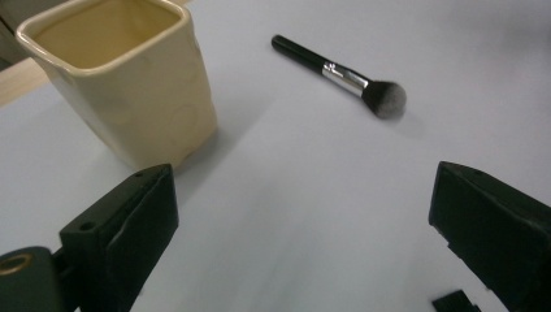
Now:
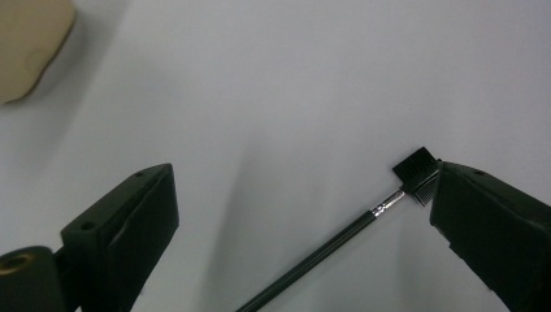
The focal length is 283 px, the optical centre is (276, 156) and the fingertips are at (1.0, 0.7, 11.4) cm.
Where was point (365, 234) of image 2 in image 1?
out of view
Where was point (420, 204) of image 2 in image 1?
out of view
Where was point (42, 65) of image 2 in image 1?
[184, 157]
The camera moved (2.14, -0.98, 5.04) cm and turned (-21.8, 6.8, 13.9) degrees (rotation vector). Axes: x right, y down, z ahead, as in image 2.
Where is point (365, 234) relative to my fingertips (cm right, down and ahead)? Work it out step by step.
In image 1: out of view, so can't triangulate
Depth by eye ≈ 14.8 cm
Right of the camera = (x - centre x) × depth / focal length = (365 - 276) × 14.8 / 283 = 4.7 cm
Down from the camera = (y - centre y) × depth / focal length = (234 - 156) × 14.8 / 283 = 4.1 cm
Offset = (right, down, depth) - fingertips = (4.7, 4.1, 14.8) - (1.0, 0.7, 11.4) = (3.7, 3.4, 3.4) cm
Between the fingers? no
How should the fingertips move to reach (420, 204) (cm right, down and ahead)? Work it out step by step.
In image 1: out of view, so can't triangulate
Depth by eye ≈ 15.2 cm
Right of the camera = (x - centre x) × depth / focal length = (420 - 276) × 15.2 / 283 = 7.7 cm
Down from the camera = (y - centre y) × depth / focal length = (204 - 156) × 15.2 / 283 = 2.6 cm
Offset = (right, down, depth) - fingertips = (7.7, 2.6, 15.2) - (1.0, 0.7, 11.4) = (6.7, 1.9, 3.8) cm
Between the fingers? no
